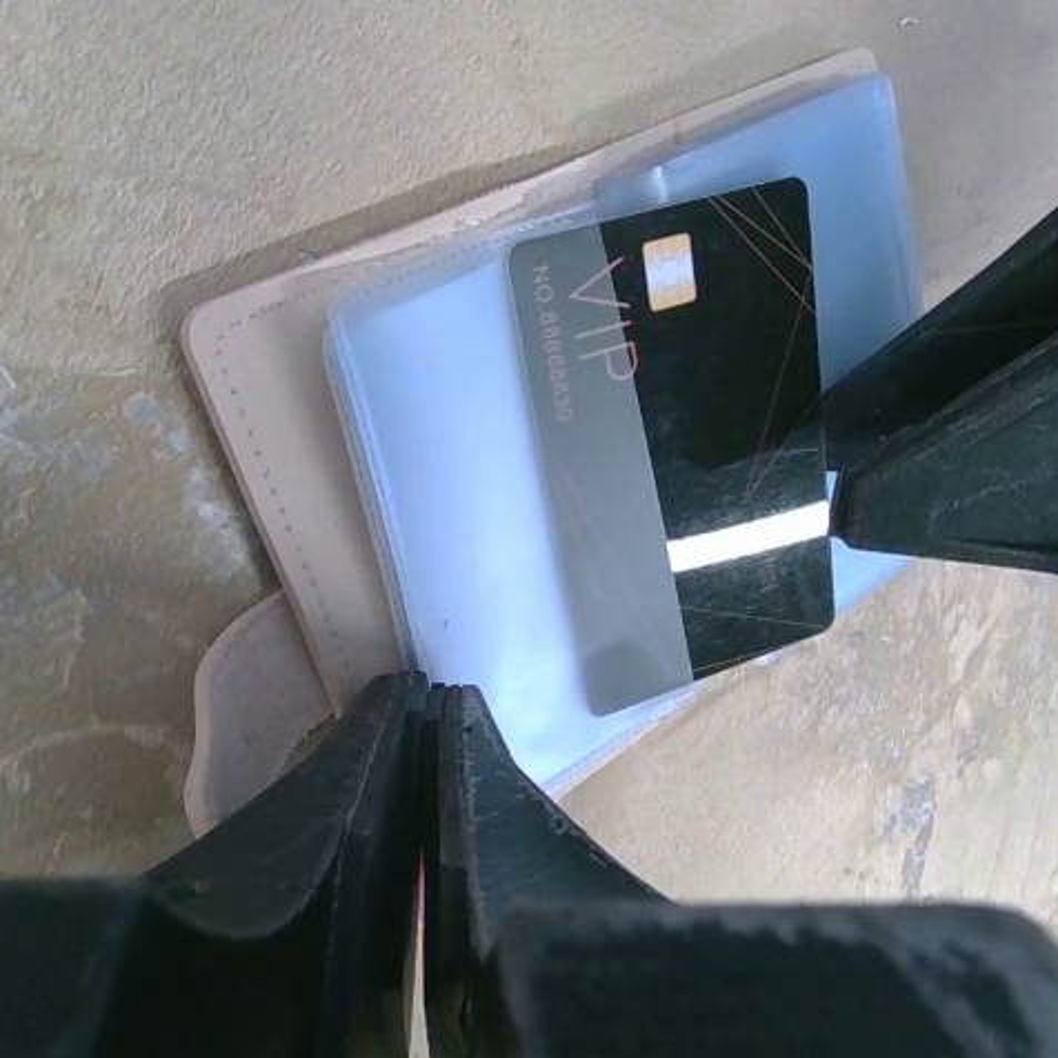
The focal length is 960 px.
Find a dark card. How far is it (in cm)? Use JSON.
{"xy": [661, 294], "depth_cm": 15.3}
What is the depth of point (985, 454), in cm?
14.1
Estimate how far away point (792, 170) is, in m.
0.17
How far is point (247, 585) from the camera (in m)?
0.14
